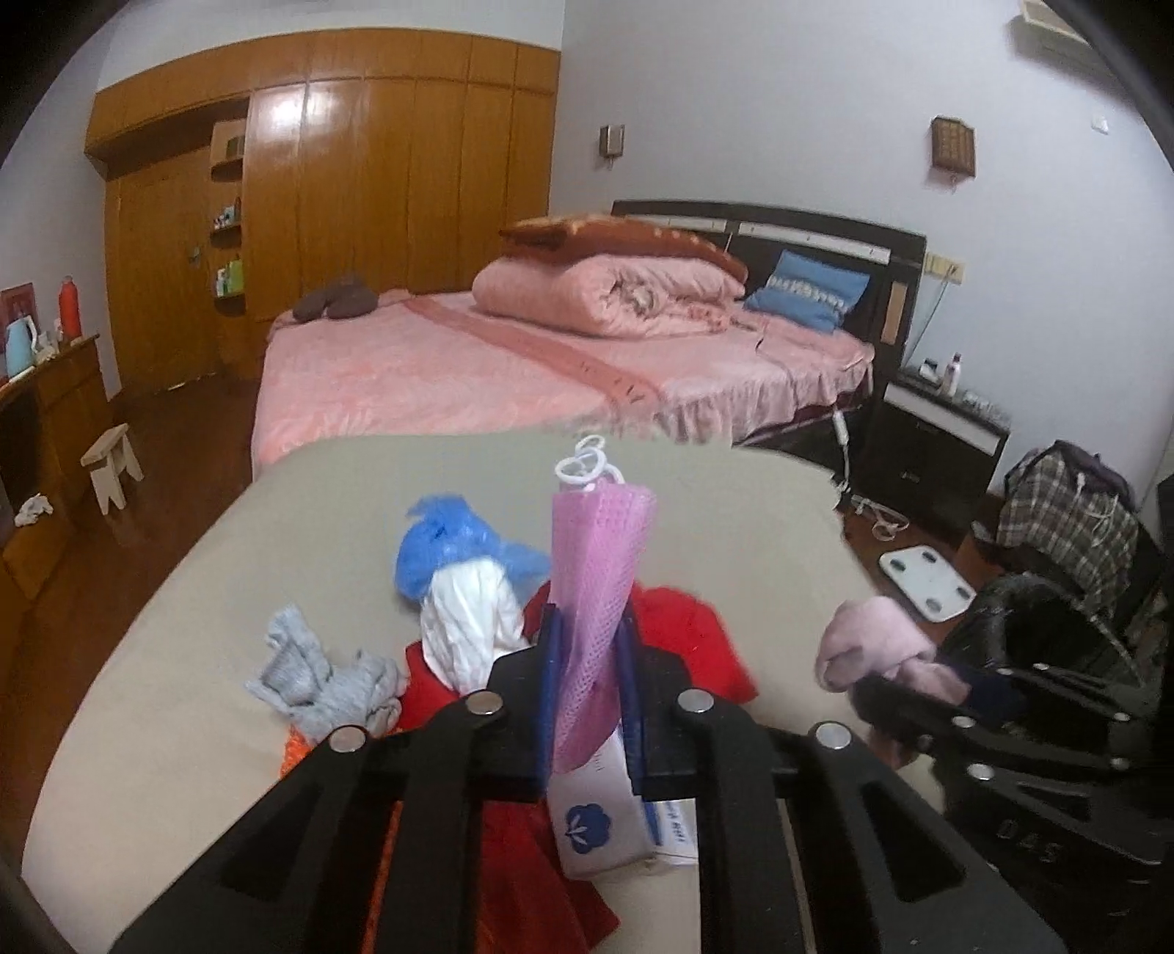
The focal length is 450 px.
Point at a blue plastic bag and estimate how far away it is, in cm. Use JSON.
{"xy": [447, 543], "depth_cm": 25.0}
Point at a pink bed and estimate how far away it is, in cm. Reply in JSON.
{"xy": [551, 366], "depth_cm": 88.3}
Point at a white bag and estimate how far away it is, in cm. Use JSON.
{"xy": [469, 616], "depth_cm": 15.6}
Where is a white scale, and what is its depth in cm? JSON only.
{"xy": [928, 577], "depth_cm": 101.7}
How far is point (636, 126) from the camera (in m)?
2.08
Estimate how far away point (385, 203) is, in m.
2.29
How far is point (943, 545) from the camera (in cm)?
116.7
